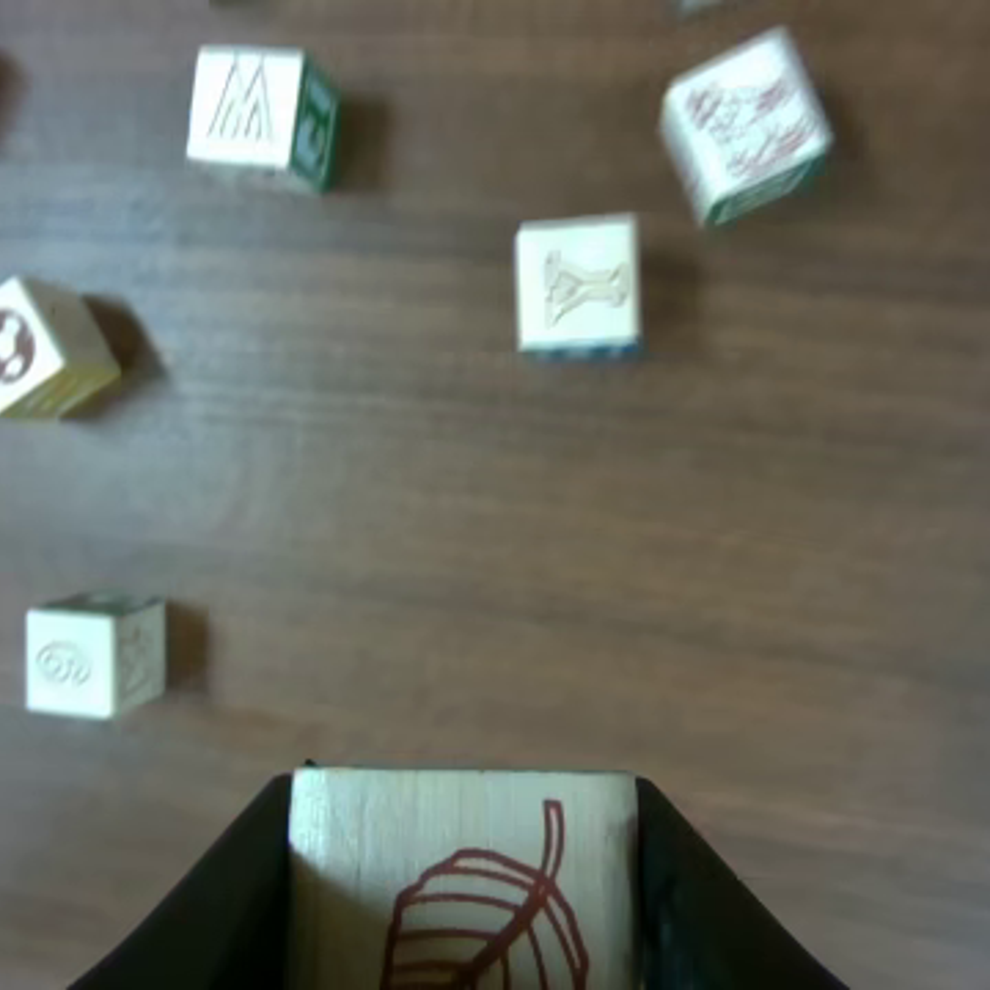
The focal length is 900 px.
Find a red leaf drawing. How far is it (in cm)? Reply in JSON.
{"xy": [482, 930], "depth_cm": 7.8}
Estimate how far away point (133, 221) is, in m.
0.276
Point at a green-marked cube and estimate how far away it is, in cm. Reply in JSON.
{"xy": [262, 138], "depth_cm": 23.5}
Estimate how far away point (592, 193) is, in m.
0.249
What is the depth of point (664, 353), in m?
0.248
